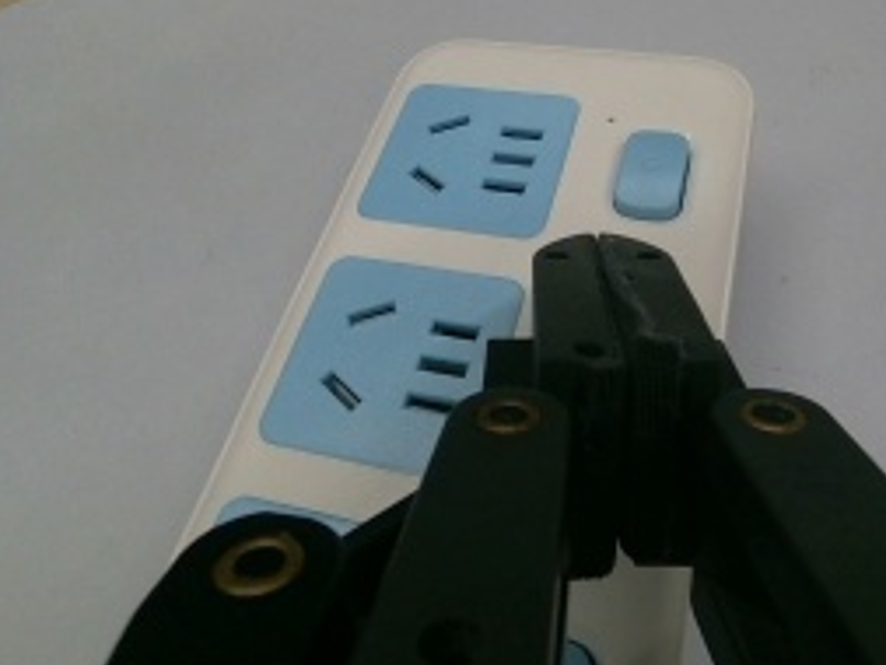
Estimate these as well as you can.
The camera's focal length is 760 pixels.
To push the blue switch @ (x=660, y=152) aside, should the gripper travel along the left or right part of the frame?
right
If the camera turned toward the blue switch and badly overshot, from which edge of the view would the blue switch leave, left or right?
left
